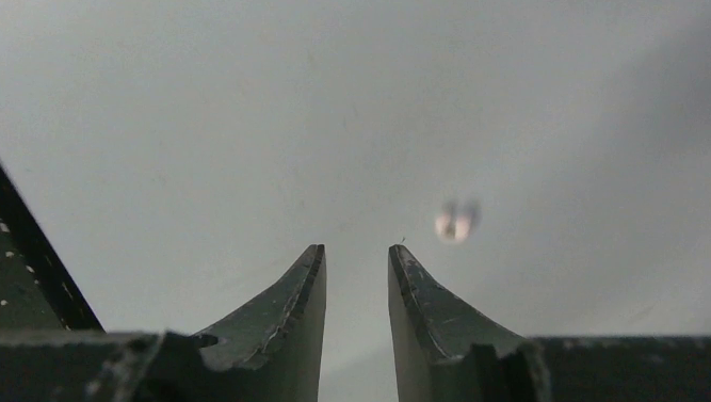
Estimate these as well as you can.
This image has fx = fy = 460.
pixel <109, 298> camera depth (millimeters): 357
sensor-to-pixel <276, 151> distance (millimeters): 349
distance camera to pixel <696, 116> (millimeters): 358
